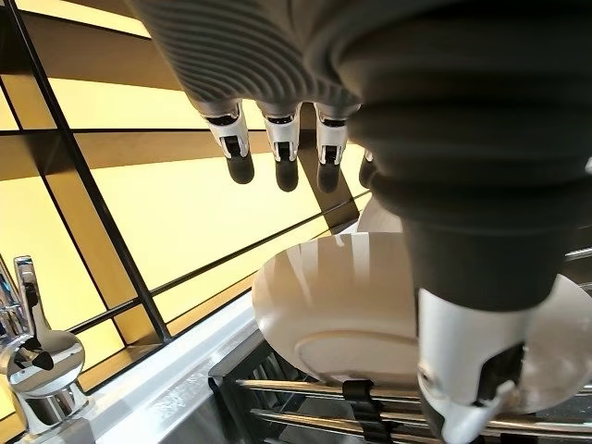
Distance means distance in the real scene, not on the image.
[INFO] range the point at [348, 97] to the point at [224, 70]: 4.0 cm
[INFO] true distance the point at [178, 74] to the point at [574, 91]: 9.3 cm
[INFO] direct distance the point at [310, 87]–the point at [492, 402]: 10.5 cm
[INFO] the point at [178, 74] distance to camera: 8.6 cm
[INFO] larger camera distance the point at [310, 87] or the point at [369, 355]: the point at [369, 355]
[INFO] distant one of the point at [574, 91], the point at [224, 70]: the point at [224, 70]
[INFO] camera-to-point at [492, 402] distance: 8.2 cm
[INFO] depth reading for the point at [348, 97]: 9.7 cm
